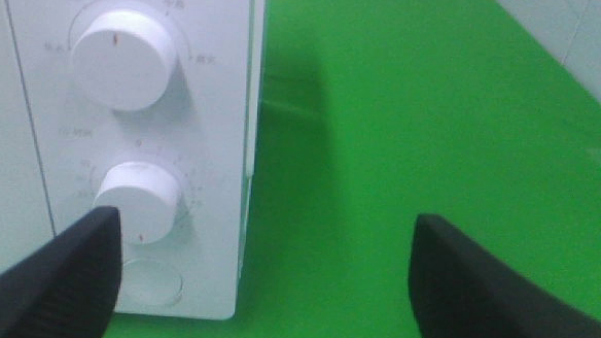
<question>How long is a straight line from the fingertips to the white knob @ (124, 58)? Reply in plain English.</question>
<answer>My estimate: 0.106 m.</answer>
<question>Horizontal and vertical move so the jaws point at the round button @ (151, 282)? Reply in plain English.</question>
<answer>The move is 0.061 m to the left and 0.111 m down.</answer>
<question>In gripper-forward terms, how far away is the round button @ (151, 282) from the tips? Reply in plain English.</question>
<answer>0.125 m or so.</answer>
